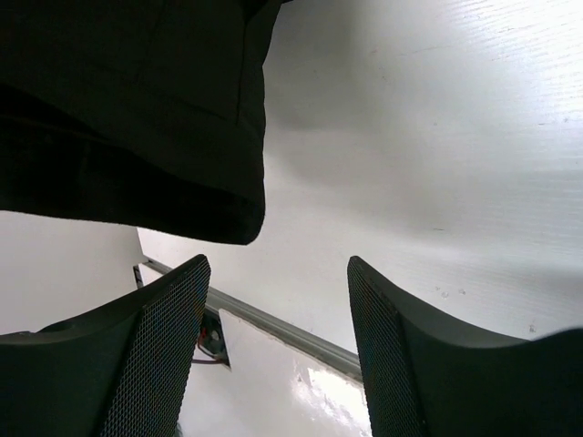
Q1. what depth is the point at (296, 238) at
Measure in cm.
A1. 41.6 centimetres

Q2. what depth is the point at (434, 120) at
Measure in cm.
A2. 26.1 centimetres

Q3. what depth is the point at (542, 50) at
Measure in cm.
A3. 20.4 centimetres

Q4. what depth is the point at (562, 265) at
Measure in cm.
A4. 22.4 centimetres

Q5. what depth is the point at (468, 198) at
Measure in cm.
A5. 25.7 centimetres

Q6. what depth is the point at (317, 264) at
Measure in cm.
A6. 40.0 centimetres

